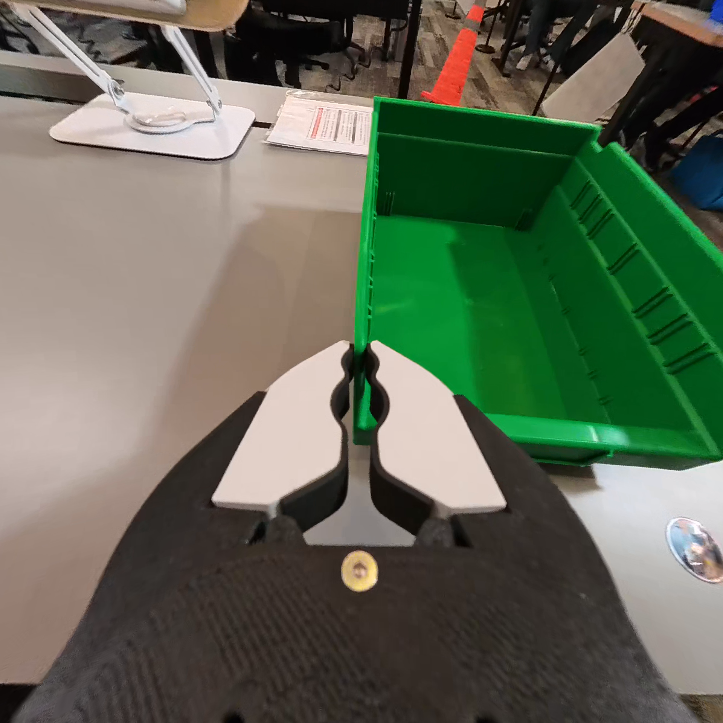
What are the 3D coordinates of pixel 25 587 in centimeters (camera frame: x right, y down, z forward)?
(-16.4, 11.0, 14.8)

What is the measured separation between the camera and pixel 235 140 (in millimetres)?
412

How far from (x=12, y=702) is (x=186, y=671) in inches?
7.71

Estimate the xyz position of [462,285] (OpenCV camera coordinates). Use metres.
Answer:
(0.099, -0.075, 0.297)

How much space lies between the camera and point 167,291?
260mm

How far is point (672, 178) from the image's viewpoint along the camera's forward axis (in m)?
2.099

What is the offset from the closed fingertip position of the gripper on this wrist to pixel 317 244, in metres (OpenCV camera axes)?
(-0.045, -0.114, 0.167)

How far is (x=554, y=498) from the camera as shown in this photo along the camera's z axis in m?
0.067

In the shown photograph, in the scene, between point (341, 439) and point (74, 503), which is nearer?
point (341, 439)

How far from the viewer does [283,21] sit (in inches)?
59.56

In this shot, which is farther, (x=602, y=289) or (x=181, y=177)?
(x=181, y=177)

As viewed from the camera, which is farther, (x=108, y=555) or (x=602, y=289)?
(x=602, y=289)

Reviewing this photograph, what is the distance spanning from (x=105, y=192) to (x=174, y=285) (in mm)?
176

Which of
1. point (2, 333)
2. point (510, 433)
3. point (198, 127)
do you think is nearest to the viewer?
point (510, 433)

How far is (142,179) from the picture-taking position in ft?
1.140

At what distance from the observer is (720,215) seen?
6.302ft

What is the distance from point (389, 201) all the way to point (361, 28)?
16.256ft

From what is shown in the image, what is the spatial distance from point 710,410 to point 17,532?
0.376 metres

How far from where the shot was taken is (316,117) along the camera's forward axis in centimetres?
48.5

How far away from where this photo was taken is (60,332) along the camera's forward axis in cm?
22.8

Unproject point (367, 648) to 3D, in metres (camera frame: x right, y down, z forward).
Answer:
(0.001, 0.040, 0.042)

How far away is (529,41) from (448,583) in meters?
5.037

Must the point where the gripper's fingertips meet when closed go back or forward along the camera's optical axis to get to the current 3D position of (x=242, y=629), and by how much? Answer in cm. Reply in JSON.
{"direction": "back", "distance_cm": 10.2}

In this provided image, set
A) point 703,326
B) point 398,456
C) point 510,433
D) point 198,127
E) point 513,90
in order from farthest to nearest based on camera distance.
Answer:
point 513,90, point 198,127, point 703,326, point 510,433, point 398,456

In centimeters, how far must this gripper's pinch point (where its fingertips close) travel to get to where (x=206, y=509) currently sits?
9.6

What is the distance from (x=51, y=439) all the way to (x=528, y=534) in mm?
257

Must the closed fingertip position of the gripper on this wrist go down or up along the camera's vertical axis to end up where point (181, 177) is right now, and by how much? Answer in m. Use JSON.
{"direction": "up", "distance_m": 0.210}
